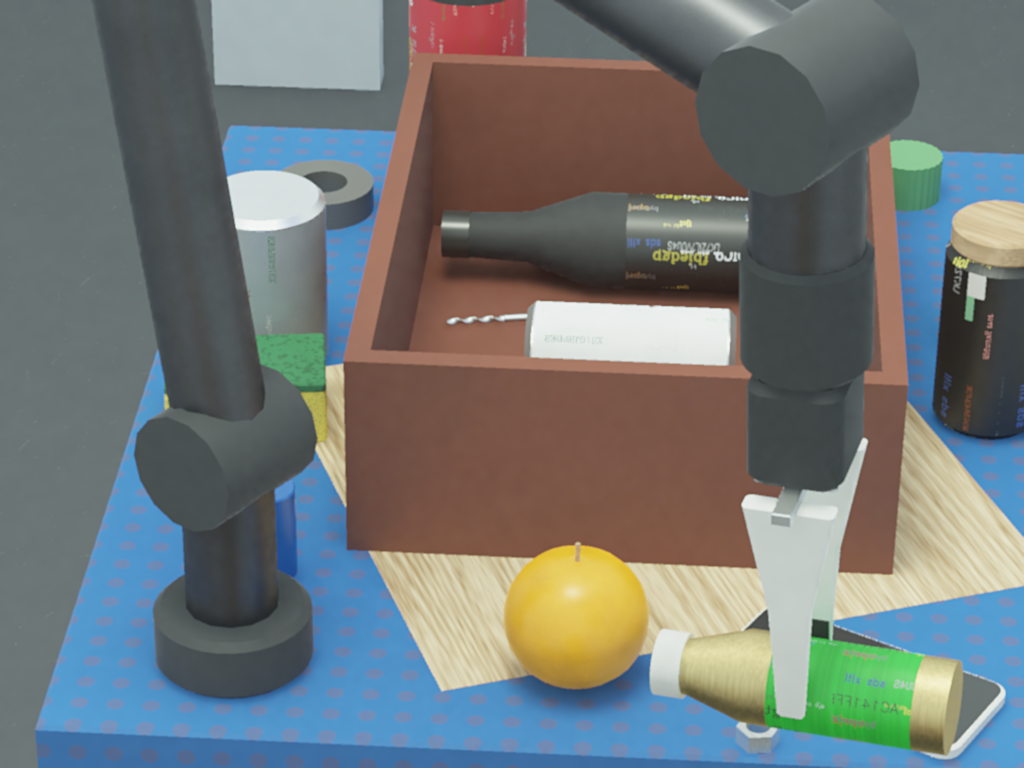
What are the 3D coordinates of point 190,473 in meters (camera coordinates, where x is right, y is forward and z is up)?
(-0.159, 1.601, -0.044)

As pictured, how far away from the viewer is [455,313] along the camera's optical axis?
2012mm

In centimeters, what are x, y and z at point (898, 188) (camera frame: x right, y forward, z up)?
(25.6, 214.0, 12.9)

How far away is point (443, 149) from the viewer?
208.7cm

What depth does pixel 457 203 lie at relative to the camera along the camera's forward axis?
82.90 inches

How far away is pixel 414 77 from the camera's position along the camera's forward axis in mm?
2036

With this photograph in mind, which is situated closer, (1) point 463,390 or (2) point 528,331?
(1) point 463,390

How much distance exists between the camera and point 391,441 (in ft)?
5.728

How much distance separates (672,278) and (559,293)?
7.4cm

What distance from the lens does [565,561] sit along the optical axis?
1649 mm

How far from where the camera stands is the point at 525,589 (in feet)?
5.401

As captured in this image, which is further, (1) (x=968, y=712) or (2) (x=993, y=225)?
(2) (x=993, y=225)

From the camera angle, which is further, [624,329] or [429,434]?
[624,329]

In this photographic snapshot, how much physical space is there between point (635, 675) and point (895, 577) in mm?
173

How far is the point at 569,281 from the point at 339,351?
166mm

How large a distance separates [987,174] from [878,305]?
1.450 ft

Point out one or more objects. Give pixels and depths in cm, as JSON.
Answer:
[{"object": "nut", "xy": [756, 738], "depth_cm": 162.1}]

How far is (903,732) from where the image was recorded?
4.655 feet
